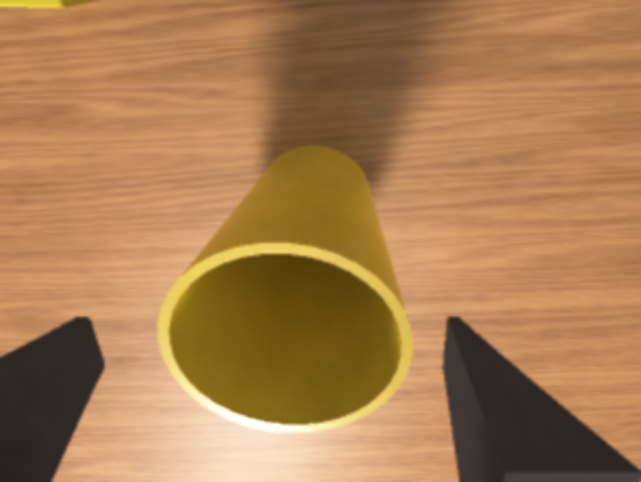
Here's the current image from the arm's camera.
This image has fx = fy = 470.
**What's the along-axis gap between the gripper tips and the cup?
A) 2.4 centimetres
B) 3.5 centimetres
C) 5.0 centimetres
D) 7.3 centimetres**
C

